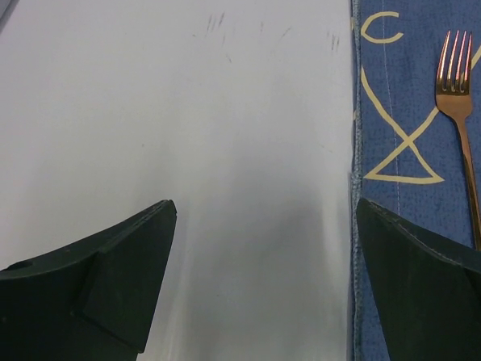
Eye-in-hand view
In the gripper's forward direction, the gap from the tips to the cloth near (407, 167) measures 0.040 metres.
Looking down the gripper's axis, the fingertips are behind the gold fork by 0.091 metres.
In this image, the gold fork sits on the gripper's right.
Measured sideways from the fingers, the position of the cloth is 0.085 metres to the right.
